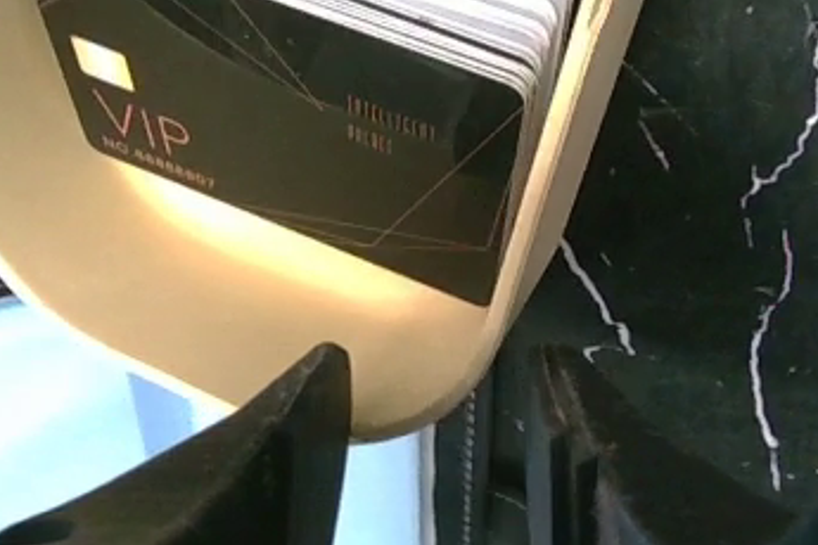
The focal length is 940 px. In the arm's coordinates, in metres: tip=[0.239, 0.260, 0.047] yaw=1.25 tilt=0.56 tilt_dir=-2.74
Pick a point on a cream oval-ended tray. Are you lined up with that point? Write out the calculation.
Cream oval-ended tray: at (205, 292)
Going straight down, the gripper lands at: (437, 360)
Gap right in the picture ≈ -0.049 m
Gap up in the picture ≈ -0.002 m
Picture right, in the arm's axes = (cos(yaw), sin(yaw)) = (cos(1.25), sin(1.25)) = (0.315, 0.949)
Picture up, in the arm's axes = (-sin(yaw), cos(yaw)) = (-0.949, 0.315)
Move = gap right · picture right + gap up · picture up = -0.049 · (0.315, 0.949) + (-0.002) · (-0.949, 0.315) = (-0.014, -0.047) m
Target = tip + move = (0.239, 0.260) + (-0.014, -0.047) = (0.225, 0.213) m
Distance to move = √((-0.014)² + (-0.047)²) = 0.049 m
Lined up (within 0.02 m)? 0.049 ≥ 0.02, so no
